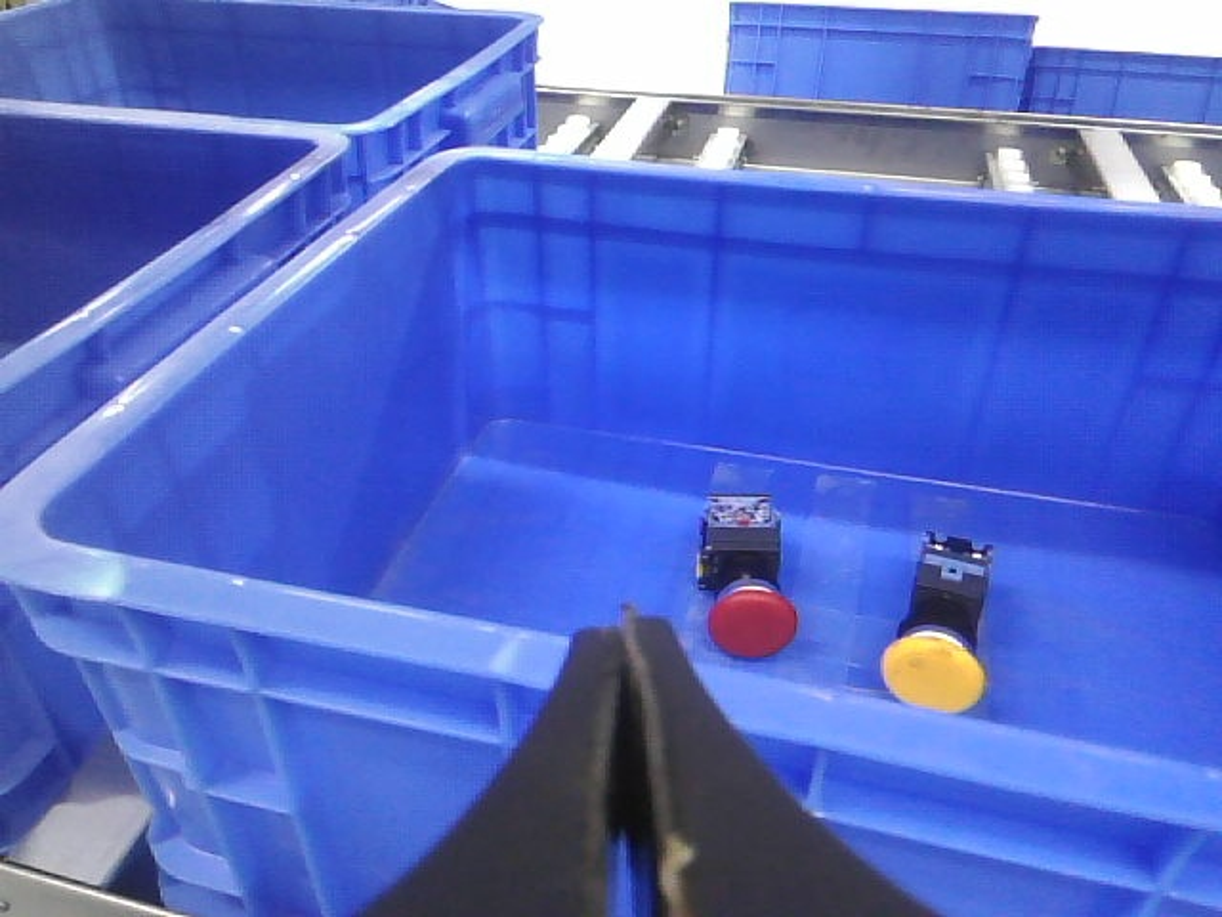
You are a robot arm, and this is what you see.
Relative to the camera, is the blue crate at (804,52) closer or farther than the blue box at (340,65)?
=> farther
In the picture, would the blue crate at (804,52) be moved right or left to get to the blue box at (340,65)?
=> left
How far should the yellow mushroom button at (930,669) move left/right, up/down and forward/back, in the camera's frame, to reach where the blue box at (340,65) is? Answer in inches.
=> left 13.2 inches, up 14.9 inches, forward 15.1 inches
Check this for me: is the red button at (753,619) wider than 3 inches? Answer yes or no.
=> no
